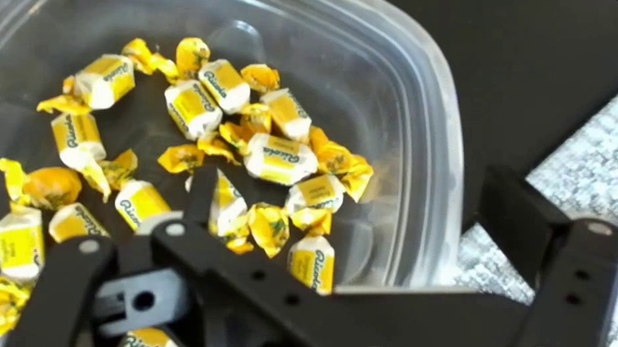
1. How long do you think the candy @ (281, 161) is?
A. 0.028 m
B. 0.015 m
A
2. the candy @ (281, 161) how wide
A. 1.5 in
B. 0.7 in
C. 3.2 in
B
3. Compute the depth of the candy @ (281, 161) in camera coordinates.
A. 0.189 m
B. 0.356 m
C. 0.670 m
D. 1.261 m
A
